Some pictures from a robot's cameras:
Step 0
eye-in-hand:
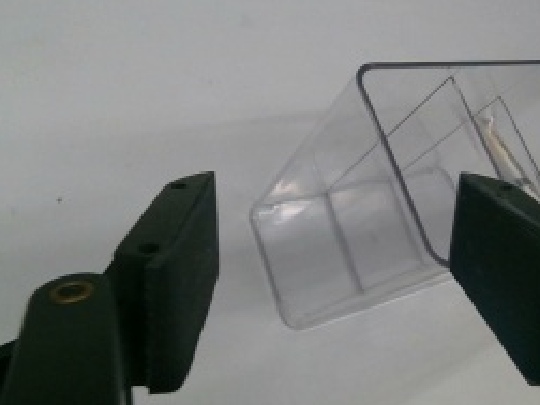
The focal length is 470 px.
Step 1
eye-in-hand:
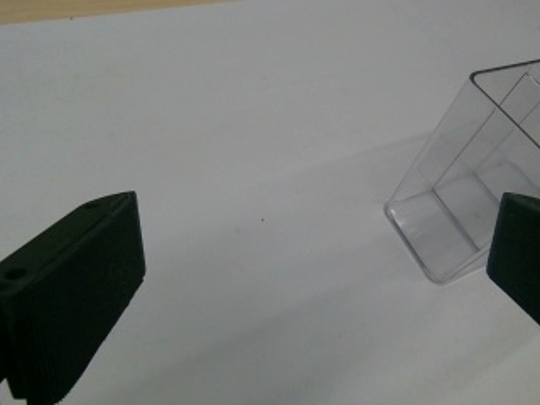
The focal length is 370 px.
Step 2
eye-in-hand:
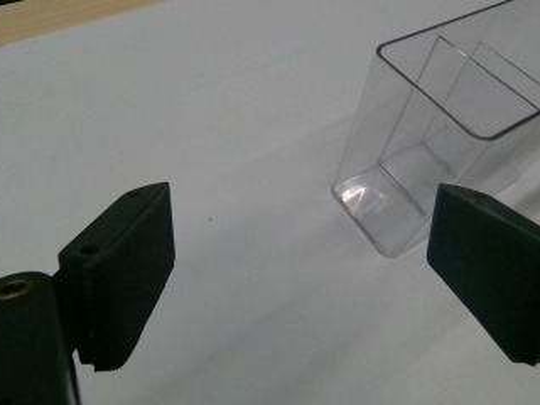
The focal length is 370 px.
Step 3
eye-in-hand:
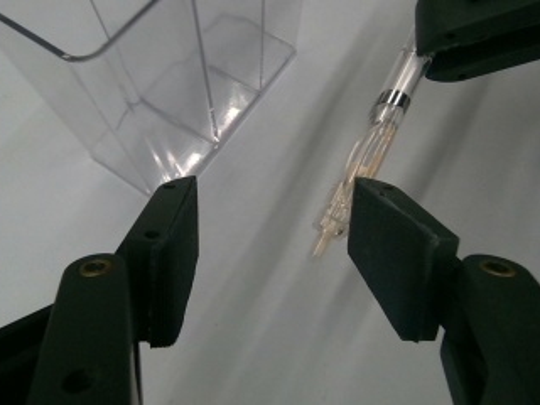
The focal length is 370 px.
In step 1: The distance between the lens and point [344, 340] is 18.6cm.
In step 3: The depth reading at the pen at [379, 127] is 13.0cm.
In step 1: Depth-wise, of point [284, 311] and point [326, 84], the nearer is point [284, 311].
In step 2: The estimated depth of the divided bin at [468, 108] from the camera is 18.2cm.
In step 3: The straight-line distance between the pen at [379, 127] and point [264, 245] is 8.0cm.
